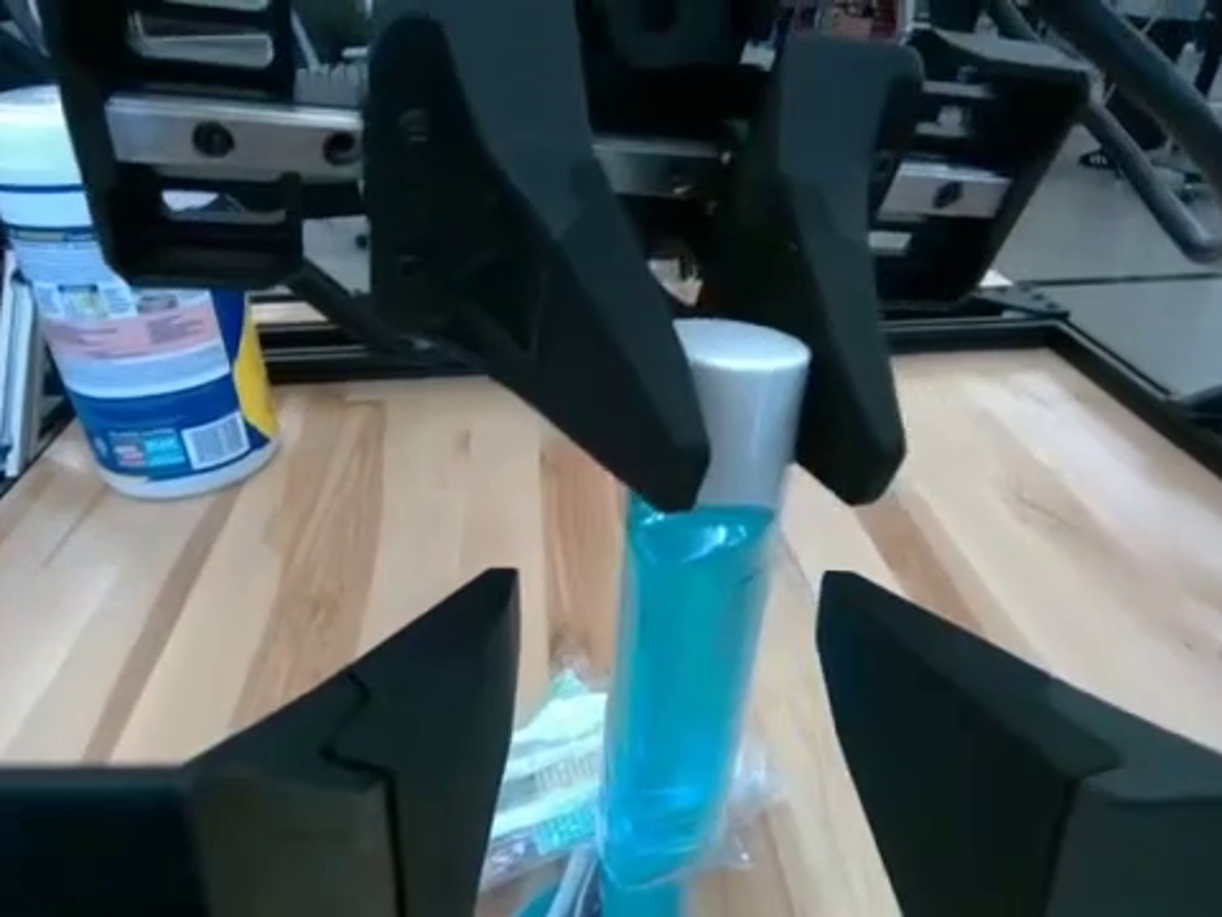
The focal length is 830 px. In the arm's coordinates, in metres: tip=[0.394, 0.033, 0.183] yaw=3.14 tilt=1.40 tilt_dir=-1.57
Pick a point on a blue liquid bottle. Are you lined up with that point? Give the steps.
Blue liquid bottle: at (693, 640)
Where the gripper would land, going straight down: (672, 604)
Gap right in the image ≈ 0.004 m
Gap up in the image ≈ 0.003 m
Image right, in the arm's axes = (cos(yaw), sin(yaw)) = (cos(3.14), sin(3.14)) = (-1.000, 0.002)
Image up, in the arm's axes = (-sin(yaw), cos(yaw)) = (-0.002, -1.000)
Move = gap right × image right + gap up × image up = 0.004 × (-1.000, 0.002) + 0.003 × (-0.002, -1.000) = (-0.004, -0.003) m
New position = tip + move = (0.394, 0.033) + (-0.004, -0.003) = (0.390, 0.030) m
Distance to move = √((-0.004)² + (-0.003)²) = 0.005 m
Lined up (within 0.02 m)? 0.005 < 0.02, so yes
